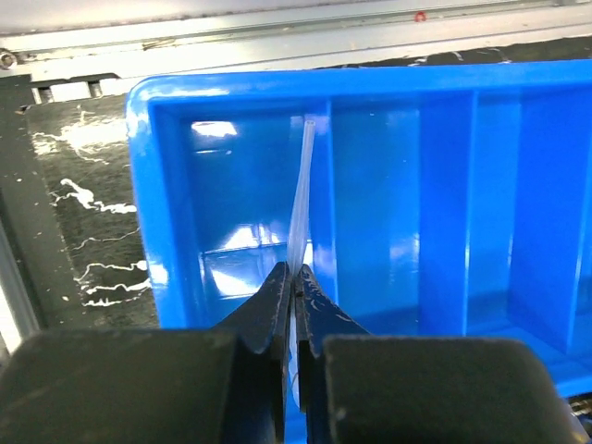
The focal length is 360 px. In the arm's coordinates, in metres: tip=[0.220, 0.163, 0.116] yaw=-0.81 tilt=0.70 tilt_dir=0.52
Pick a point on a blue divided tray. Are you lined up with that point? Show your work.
Blue divided tray: at (450, 187)
Where the gripper would land if lowered straight down: (264, 224)
Gap right in the image ≈ 0.111 m
Gap up in the image ≈ 0.030 m
Image right, in the arm's axes = (cos(yaw), sin(yaw)) = (cos(-0.81), sin(-0.81)) = (0.689, -0.724)
Image up, in the arm's axes = (-sin(yaw), cos(yaw)) = (0.724, 0.689)
Move = gap right × image right + gap up × image up = 0.111 × (0.689, -0.724) + 0.030 × (0.724, 0.689) = (0.098, -0.060) m
Target = tip + move = (0.220, 0.163) + (0.098, -0.060) = (0.318, 0.103) m
Length of the move = √(0.098² + (-0.060)²) = 0.115 m
Lined up (within 0.02 m)? 0.115 ≥ 0.02, so no
